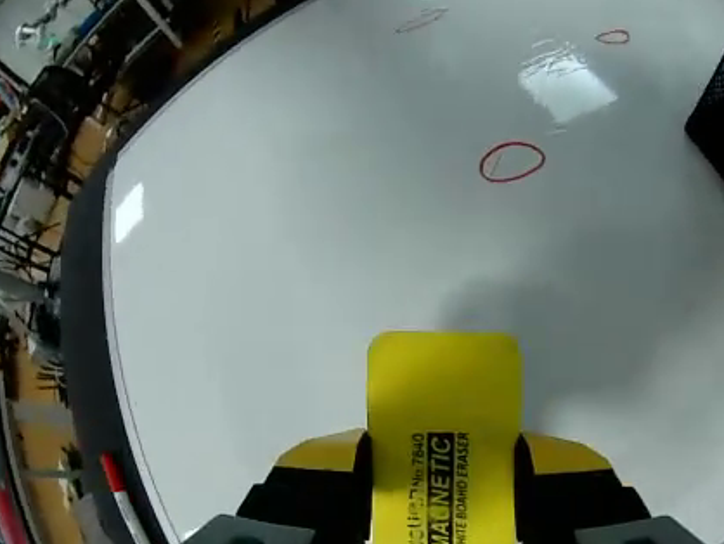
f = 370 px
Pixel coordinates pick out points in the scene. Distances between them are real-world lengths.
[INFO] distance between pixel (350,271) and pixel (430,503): 135 millimeters
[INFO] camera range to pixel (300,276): 215 millimeters
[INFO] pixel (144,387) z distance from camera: 248 millimeters
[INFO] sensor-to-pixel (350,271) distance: 202 millimeters
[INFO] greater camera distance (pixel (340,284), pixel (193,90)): Pixel (193,90)
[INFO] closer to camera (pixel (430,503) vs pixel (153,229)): Pixel (430,503)
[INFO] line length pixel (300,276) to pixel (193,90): 295 millimeters
